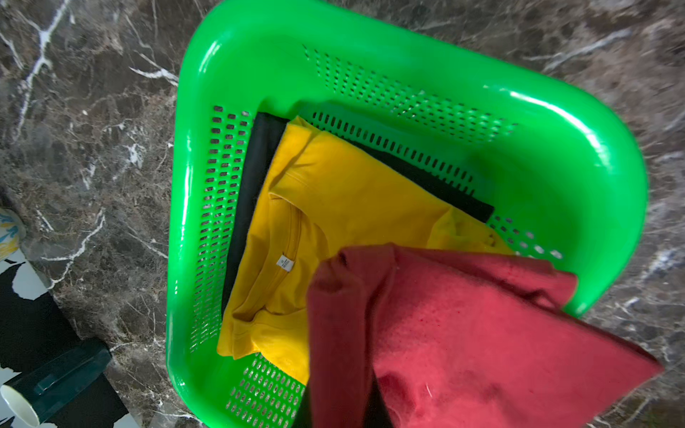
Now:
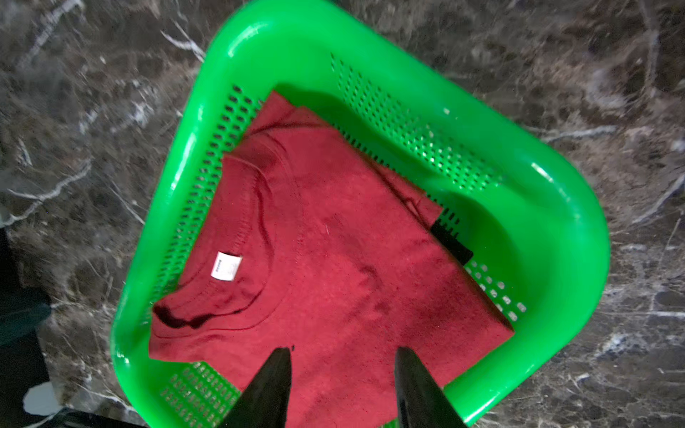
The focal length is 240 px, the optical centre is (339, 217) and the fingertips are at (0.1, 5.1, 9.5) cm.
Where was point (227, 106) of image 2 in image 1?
[213, 128]
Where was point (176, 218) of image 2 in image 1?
[196, 244]
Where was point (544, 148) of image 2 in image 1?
[553, 83]
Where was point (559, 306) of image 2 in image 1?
[596, 246]
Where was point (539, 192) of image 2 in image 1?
[555, 130]
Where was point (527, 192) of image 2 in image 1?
[542, 133]
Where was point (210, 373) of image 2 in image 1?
[263, 378]
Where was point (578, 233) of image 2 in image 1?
[604, 165]
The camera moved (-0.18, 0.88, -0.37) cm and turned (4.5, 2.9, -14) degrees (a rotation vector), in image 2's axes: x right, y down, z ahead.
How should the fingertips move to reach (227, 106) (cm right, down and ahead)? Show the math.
In image 1: (213, 128)
Lens distortion: small, but non-square pixels can throw off triangulation
Depth by eye ≈ 17.9 cm
Right of the camera ≈ -8.3 cm
Down from the camera ≈ -7.8 cm
From the fingertips = (right, down, depth) - fingertips = (-8.3, -7.8, 17.9) - (0.1, 5.1, 9.5) = (-8.4, -12.9, 8.4) cm
Would the fingertips close on that exact spot? no
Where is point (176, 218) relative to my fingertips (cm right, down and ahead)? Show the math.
In image 1: (196, 244)
Lens distortion: small, but non-square pixels can throw off triangulation
Depth by eye ≈ 20.4 cm
Right of the camera = (x - centre x) · depth / focal length = (176 - 339) · 20.4 / 240 = -13.9 cm
Down from the camera = (y - centre y) · depth / focal length = (218 - 217) · 20.4 / 240 = 0.1 cm
From the fingertips = (right, down, depth) - fingertips = (-13.9, 0.1, 20.4) - (0.1, 5.1, 9.5) = (-14.0, -5.0, 10.9) cm
Would the fingertips close on that exact spot? no
